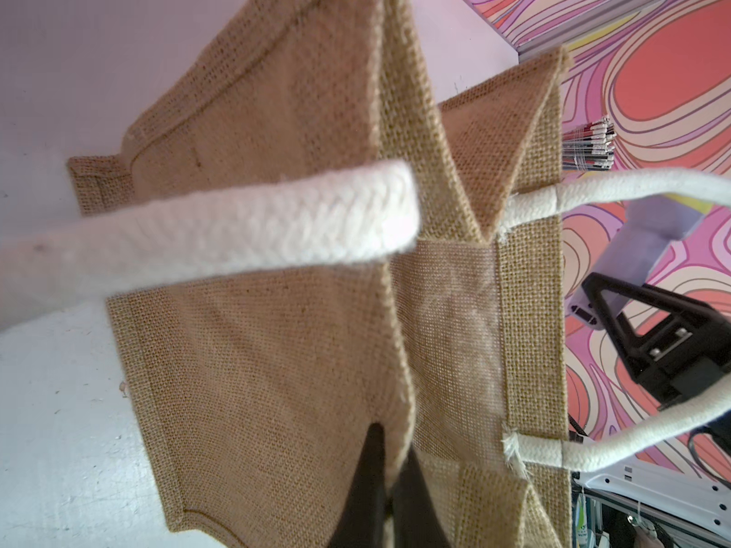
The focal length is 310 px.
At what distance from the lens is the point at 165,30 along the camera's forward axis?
23.0 cm

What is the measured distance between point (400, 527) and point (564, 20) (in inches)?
39.66

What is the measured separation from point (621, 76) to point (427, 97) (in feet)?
2.967

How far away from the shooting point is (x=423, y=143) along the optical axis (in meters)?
0.071

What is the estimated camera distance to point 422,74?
6.4 centimetres

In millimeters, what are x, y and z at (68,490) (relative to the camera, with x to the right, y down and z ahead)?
(-183, 125, 201)

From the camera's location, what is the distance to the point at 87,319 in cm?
20.5

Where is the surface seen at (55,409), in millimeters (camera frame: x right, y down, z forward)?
(-187, 77, 196)

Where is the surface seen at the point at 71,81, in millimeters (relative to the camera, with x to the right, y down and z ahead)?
(-182, -112, 199)

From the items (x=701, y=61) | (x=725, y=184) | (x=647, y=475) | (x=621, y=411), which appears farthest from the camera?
(x=621, y=411)

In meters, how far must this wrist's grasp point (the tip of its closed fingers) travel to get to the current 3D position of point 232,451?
0.111

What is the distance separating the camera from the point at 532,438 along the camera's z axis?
178 mm

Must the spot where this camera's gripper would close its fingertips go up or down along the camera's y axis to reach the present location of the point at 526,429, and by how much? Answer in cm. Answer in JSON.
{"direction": "down", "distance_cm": 3.8}

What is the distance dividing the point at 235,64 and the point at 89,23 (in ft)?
0.659

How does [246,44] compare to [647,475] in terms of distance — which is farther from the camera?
[647,475]

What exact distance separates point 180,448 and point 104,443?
0.161ft

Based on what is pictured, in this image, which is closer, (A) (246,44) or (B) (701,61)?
(A) (246,44)

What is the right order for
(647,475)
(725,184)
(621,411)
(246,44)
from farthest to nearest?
(621,411) → (647,475) → (725,184) → (246,44)

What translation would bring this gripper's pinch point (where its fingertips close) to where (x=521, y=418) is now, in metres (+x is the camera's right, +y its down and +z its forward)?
(0.089, 0.032, 0.085)

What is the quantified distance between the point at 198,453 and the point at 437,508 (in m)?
0.148

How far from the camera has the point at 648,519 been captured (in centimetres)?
39.9

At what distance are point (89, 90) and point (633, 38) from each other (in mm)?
958

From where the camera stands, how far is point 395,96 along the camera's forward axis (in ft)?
0.219

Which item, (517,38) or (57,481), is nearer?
(57,481)

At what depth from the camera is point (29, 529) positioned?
190mm

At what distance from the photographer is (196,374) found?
0.180m

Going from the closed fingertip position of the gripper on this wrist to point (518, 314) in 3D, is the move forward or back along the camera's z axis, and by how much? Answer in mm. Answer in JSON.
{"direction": "forward", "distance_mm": 75}
